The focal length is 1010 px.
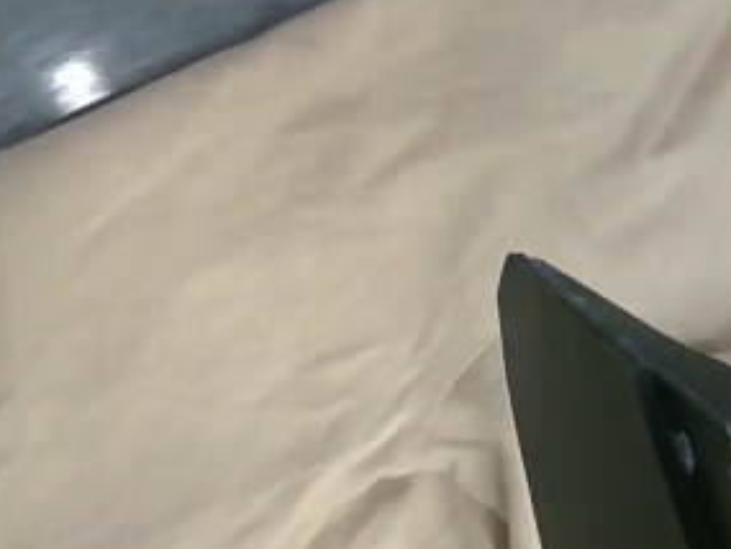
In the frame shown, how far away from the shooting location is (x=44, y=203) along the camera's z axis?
24.5 cm

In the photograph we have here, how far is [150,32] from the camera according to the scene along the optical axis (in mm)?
252

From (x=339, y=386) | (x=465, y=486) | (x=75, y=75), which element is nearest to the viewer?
(x=75, y=75)

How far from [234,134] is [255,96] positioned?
0.038 ft

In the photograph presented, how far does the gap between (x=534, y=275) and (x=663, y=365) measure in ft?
0.11

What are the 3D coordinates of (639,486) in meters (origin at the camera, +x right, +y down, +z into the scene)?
(0.026, 0.020, 0.103)

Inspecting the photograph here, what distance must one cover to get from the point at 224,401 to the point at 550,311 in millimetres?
163

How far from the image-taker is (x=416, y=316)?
292mm

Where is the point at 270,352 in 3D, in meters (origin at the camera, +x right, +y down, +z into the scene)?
(-0.026, 0.021, 0.279)

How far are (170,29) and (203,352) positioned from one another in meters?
0.09

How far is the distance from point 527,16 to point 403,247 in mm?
75

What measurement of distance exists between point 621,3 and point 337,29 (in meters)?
0.09

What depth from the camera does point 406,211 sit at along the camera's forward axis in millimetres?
283

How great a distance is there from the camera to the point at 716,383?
101 millimetres

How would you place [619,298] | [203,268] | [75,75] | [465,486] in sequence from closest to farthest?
[75,75] < [203,268] < [465,486] < [619,298]

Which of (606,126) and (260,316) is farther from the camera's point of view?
(606,126)

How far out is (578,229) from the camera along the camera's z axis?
1.029 feet

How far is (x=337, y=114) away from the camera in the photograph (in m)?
0.27

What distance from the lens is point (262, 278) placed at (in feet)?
0.90

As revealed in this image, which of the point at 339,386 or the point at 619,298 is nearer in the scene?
the point at 339,386

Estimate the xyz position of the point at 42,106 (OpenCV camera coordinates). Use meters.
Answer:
(-0.081, -0.042, 0.242)

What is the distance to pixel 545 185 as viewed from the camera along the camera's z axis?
300mm
